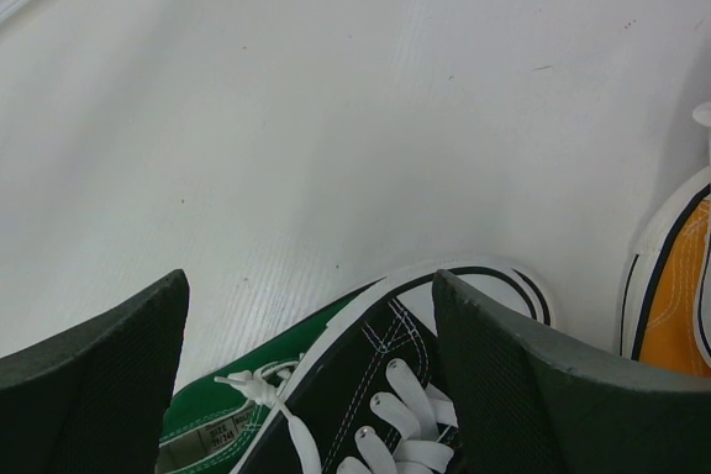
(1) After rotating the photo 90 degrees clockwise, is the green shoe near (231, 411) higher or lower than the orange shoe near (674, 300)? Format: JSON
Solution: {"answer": "higher"}
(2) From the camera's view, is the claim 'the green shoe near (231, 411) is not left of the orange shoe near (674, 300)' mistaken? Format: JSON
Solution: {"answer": "yes"}
